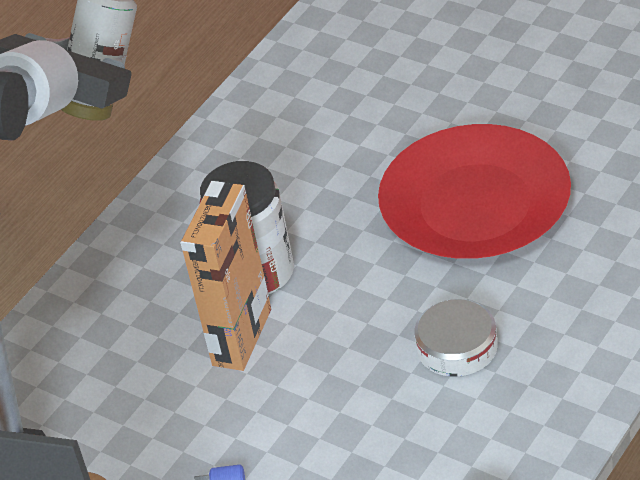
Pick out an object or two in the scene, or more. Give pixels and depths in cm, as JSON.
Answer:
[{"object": "plate", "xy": [474, 191], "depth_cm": 229.5}]

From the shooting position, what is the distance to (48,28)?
159.07 inches

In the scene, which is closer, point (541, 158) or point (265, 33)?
point (541, 158)

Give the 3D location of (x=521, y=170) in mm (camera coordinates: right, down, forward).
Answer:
(228, -79, 2305)

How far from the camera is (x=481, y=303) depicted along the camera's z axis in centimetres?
218.0

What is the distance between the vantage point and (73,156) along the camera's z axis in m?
3.762

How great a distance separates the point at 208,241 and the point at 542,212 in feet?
1.376

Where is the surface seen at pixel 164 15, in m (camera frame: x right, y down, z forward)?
(-0.307, -0.443, 4.021)

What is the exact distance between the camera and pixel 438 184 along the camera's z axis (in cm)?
231.1

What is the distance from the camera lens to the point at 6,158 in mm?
3783

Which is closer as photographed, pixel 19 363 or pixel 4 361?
pixel 4 361

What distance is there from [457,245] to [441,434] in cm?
25.8

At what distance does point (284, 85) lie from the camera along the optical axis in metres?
2.473

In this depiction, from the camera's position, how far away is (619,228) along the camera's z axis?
2.231m

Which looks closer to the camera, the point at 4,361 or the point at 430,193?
the point at 4,361

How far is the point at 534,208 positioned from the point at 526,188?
3.6 centimetres

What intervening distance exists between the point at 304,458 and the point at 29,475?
1.815 ft

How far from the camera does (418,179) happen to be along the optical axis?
231.4 cm
